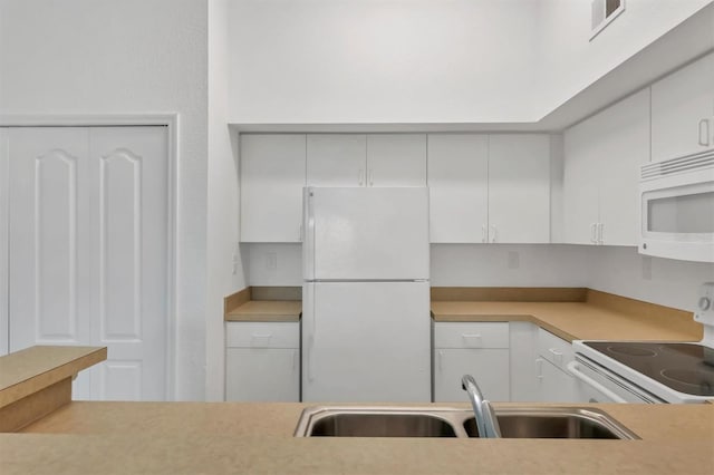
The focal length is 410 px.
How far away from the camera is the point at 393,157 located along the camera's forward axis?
296 cm

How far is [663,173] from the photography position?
5.47 feet

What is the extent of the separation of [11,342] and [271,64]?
2.31 m

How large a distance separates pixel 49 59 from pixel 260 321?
1942 mm

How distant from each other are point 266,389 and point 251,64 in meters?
2.14

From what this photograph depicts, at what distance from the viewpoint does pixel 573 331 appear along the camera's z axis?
213 centimetres

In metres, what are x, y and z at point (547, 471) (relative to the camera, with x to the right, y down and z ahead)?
(0.20, 0.25, 0.44)

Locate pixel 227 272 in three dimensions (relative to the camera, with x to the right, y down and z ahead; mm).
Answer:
(-841, 227, 2672)

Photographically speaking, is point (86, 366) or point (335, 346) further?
point (335, 346)

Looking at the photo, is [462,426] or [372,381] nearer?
[462,426]

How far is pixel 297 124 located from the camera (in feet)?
9.07

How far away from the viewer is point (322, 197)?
2.51 metres

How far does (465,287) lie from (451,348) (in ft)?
2.36

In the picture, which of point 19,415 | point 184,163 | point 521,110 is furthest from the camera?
point 521,110

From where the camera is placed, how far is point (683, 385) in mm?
1378

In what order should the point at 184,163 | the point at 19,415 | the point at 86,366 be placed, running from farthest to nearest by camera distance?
the point at 184,163
the point at 86,366
the point at 19,415

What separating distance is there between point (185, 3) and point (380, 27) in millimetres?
1215

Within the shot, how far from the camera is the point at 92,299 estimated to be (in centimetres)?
236

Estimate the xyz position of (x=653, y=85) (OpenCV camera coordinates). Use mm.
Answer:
(1393, -716, 1942)

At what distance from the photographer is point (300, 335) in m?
2.64

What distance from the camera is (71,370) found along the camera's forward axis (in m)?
1.11

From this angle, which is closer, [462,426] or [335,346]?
[462,426]

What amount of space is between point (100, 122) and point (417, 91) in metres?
1.94
